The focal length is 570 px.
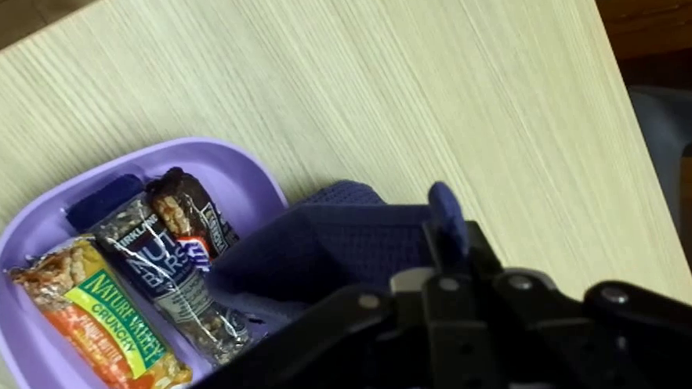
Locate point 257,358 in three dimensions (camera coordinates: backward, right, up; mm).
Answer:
(-103, -16, -30)

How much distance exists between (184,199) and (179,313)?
0.067m

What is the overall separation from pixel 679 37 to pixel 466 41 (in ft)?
3.491

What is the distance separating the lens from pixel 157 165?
0.366m

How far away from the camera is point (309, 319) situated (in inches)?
4.52

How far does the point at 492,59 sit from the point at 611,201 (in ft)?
0.856

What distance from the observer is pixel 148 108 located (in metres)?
0.364

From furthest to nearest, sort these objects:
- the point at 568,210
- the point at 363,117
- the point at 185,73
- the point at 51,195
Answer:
the point at 568,210 > the point at 363,117 > the point at 185,73 > the point at 51,195

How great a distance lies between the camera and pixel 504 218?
0.569 meters

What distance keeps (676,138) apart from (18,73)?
1286mm

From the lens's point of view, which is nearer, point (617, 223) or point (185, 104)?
point (185, 104)

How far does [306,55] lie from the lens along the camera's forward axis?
0.427 metres

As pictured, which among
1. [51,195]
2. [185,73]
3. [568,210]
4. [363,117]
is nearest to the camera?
[51,195]

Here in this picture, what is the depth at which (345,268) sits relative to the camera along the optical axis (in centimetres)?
18.6

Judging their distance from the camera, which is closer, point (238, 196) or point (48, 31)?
point (48, 31)

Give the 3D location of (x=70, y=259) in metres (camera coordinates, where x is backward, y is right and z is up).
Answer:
(-0.310, -0.149, -0.035)

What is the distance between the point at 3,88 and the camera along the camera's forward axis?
1.045 ft

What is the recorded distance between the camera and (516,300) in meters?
0.122

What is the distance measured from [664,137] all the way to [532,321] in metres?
1.310

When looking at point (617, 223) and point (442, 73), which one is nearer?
point (442, 73)

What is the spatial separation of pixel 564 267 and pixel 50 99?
1.718 feet

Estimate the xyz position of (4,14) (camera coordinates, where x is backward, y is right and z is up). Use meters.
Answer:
(-0.939, -0.554, 0.292)

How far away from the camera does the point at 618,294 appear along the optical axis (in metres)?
0.121
